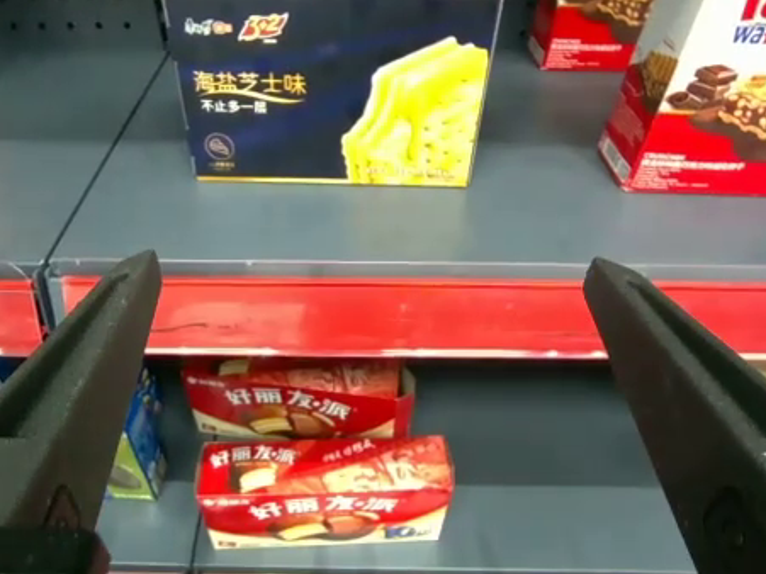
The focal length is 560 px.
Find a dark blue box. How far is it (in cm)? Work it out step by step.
Location: (332, 82)
Edge pixels: (179, 85), (486, 85)
Span in pixels = 486 - 179 = 307 px
True span: about 16.2 cm
Distance from the camera = focal length * true span / span in pixels = 560 * 16.2 / 307 = 29.6 cm
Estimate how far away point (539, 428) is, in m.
0.648
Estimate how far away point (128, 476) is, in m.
0.554
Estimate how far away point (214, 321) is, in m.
0.296
